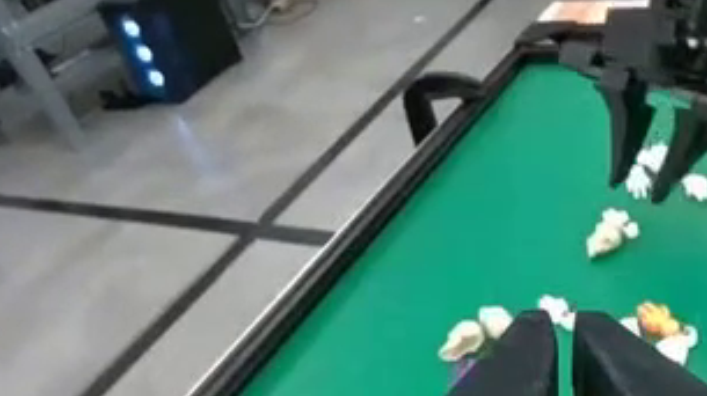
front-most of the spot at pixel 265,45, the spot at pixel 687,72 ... the spot at pixel 687,72
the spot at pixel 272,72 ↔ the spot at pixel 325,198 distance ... 1.23 m
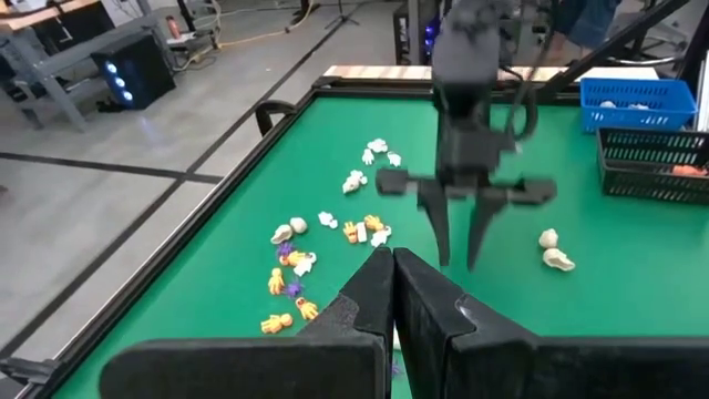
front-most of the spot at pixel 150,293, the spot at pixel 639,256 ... the spot at pixel 639,256
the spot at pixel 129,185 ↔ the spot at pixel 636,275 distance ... 2.48 m
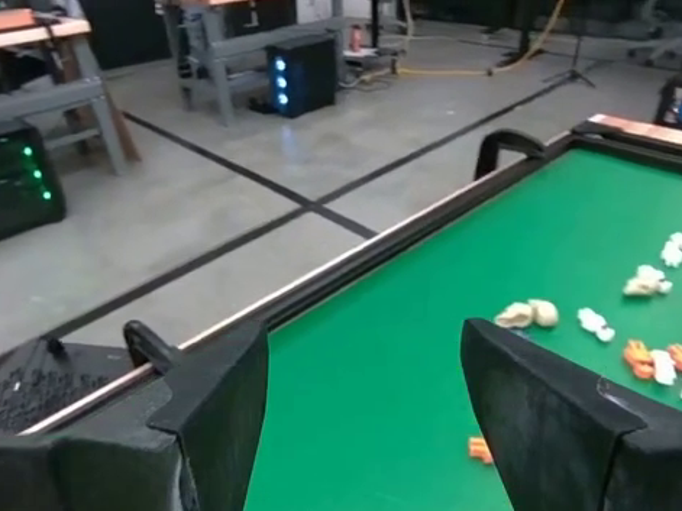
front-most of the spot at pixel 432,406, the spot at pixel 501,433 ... the spot at pixel 501,433
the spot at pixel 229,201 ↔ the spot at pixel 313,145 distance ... 0.78 m
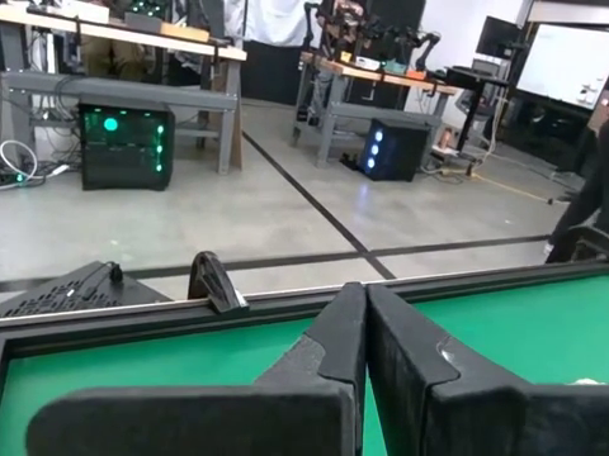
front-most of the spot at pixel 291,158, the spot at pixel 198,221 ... the spot at pixel 198,221
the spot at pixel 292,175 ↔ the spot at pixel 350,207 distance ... 0.56 m
